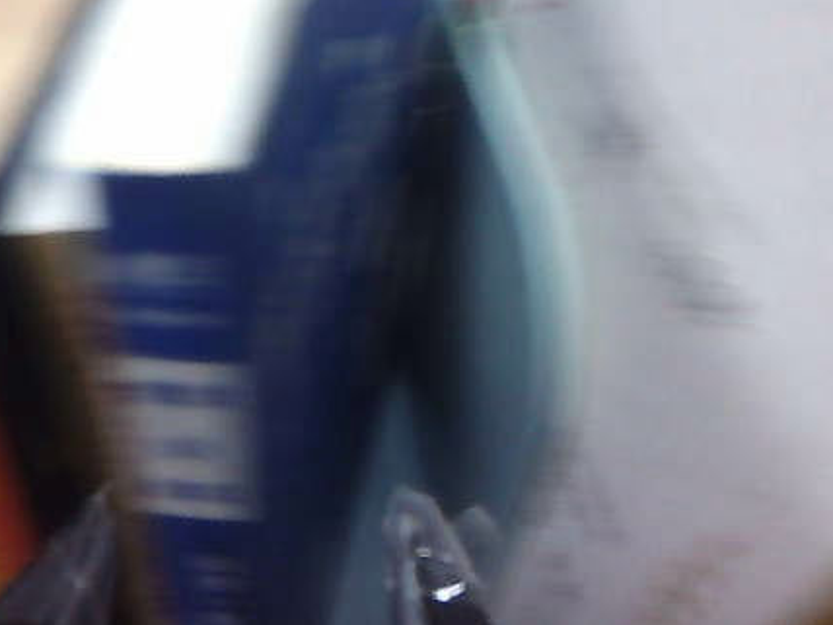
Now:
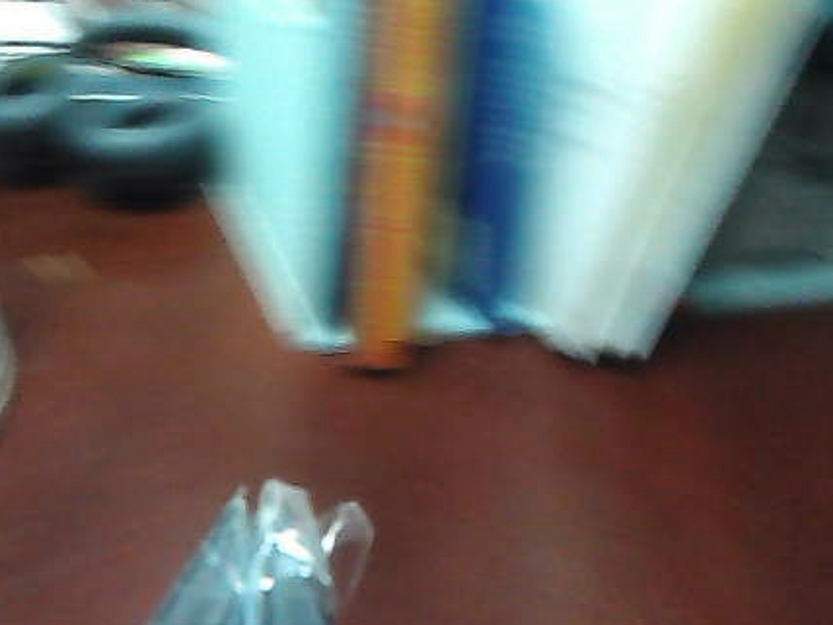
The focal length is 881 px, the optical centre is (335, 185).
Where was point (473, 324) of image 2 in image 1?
out of view
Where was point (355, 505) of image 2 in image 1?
out of view
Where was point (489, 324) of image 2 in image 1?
out of view
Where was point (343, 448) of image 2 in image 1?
out of view
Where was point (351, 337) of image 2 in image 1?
out of view
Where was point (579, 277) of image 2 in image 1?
out of view
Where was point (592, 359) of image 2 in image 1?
out of view
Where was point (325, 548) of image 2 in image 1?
out of view
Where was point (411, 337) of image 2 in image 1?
out of view
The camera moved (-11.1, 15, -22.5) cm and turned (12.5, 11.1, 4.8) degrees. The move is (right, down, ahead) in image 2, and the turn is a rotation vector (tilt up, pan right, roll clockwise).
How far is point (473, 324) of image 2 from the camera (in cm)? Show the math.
Match in image 1: out of view, so can't triangulate
Estimated depth ≈ 43.3 cm
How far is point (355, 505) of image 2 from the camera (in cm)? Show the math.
Match in image 1: out of view, so can't triangulate
Estimated depth ≈ 32.7 cm
